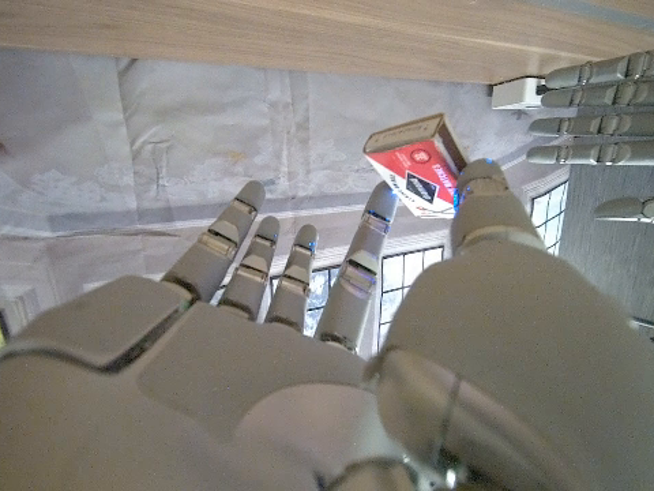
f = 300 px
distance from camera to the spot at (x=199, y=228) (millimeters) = 430
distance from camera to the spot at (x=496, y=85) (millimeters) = 712
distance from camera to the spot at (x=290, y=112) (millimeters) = 482
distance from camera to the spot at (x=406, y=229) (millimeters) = 629
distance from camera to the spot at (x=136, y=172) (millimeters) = 385
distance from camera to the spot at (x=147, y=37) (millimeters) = 319
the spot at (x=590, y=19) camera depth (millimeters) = 395
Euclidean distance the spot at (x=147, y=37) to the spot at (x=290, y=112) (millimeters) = 213
